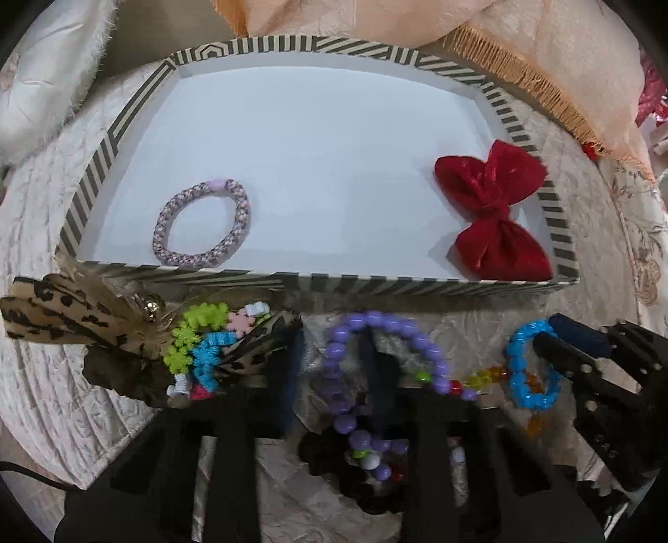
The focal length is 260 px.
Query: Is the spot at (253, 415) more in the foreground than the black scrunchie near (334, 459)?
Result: Yes.
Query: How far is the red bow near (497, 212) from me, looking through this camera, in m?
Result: 0.124 meters.
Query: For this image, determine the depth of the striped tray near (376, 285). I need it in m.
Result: 0.106 meters.
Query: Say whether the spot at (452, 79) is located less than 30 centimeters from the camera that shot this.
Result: Yes.
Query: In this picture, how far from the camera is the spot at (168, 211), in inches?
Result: 4.9 inches.
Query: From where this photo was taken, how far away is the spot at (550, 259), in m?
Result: 0.126 meters.
